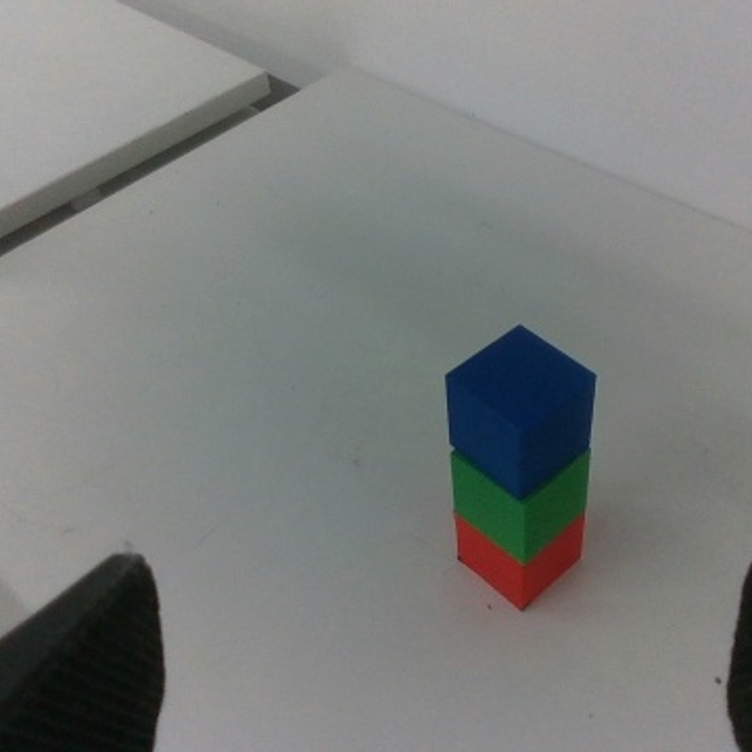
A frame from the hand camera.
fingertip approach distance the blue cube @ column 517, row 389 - 29.5 centimeters
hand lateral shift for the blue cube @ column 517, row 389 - 4.8 centimeters to the right
